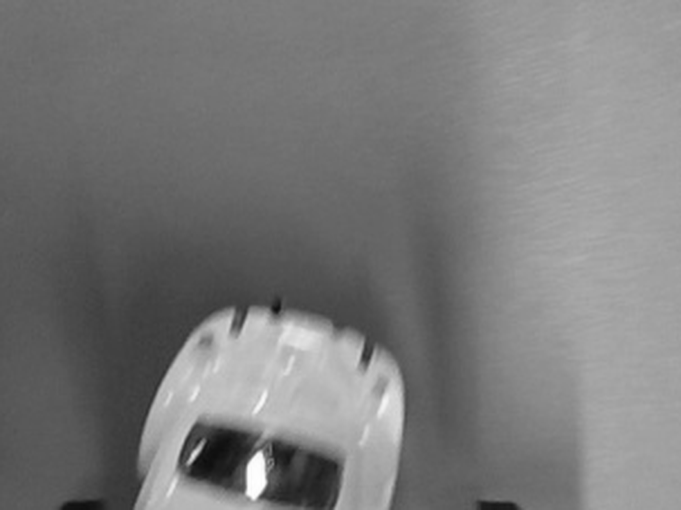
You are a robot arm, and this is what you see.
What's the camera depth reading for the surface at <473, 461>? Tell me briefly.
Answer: Somewhere near 17.1 cm.
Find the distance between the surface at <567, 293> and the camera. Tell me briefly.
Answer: Looks like 16.7 cm.
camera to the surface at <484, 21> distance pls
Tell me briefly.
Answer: 16.3 cm or so.
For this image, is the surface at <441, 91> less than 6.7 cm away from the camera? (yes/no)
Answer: No.
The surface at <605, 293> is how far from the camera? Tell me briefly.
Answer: Depth: 16.6 cm.
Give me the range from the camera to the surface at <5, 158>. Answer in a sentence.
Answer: It's about 16.9 cm away.
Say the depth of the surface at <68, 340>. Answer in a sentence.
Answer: The camera is 17.2 cm from the surface at <68, 340>.
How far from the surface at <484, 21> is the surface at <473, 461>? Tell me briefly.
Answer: Close to 8.5 cm.
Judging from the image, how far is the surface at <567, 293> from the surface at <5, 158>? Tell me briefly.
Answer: Straight line: 11.2 cm.
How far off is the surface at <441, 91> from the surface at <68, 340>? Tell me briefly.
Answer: Looks like 8.7 cm.
